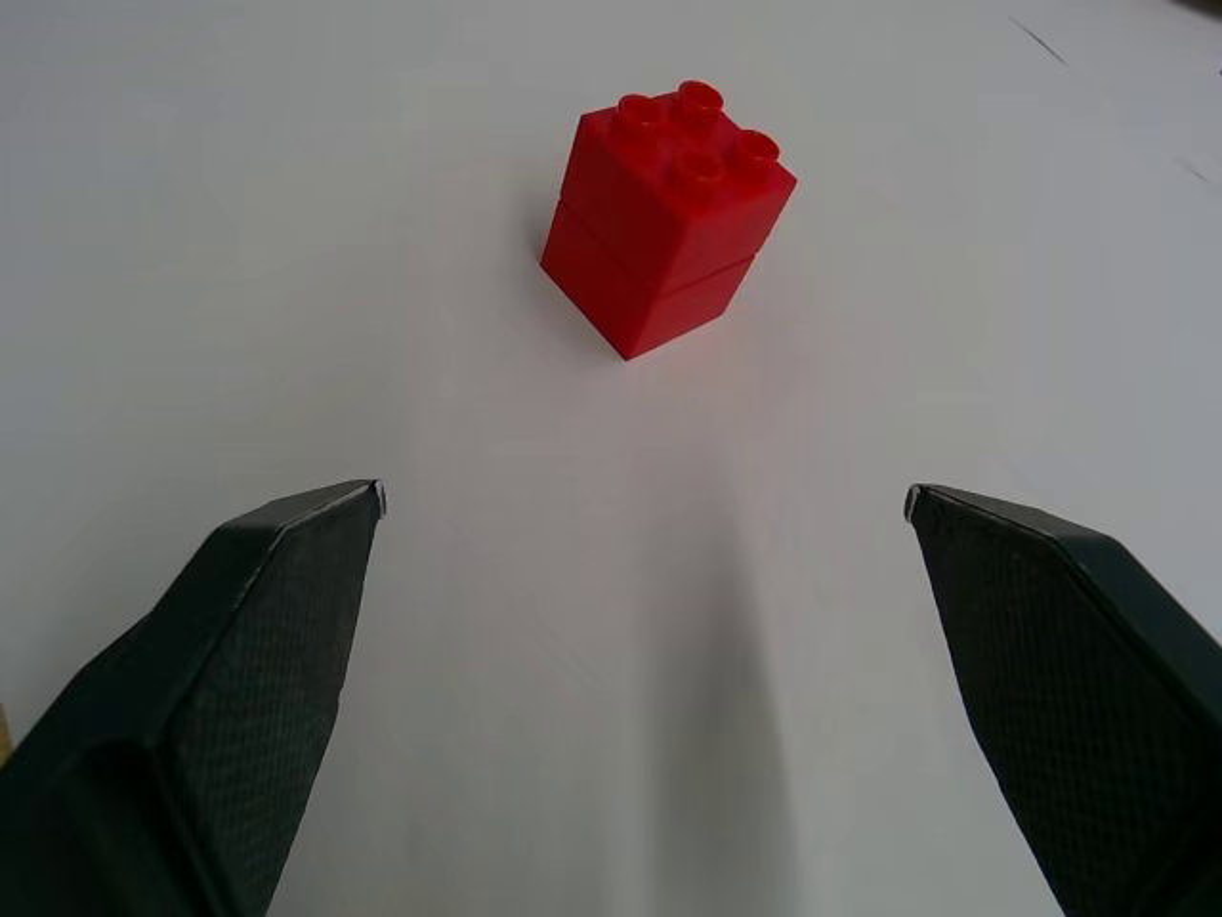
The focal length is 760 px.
Prompt: In this image, is the red cube narrower than 3 cm? Answer in JSON.
Response: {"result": false}

Prompt: Give me the depth of the red cube. Measure in centimetres. Answer in JSON.
Response: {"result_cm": 13.7}

